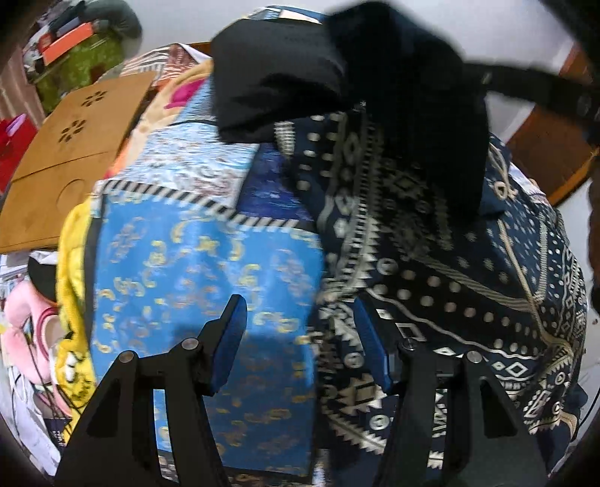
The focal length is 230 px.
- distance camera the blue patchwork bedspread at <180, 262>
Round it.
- It's 13 centimeters away.
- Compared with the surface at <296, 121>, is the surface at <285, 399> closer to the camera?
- Yes
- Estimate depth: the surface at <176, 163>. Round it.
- The surface at <176, 163> sits about 15 centimeters away.
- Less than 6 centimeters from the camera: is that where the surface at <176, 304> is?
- No
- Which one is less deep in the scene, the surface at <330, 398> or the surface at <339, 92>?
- The surface at <330, 398> sits closer.
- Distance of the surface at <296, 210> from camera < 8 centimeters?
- No
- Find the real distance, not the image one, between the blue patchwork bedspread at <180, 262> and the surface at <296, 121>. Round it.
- I get 16 centimeters.
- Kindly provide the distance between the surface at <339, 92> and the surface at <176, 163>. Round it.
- ~15 centimeters
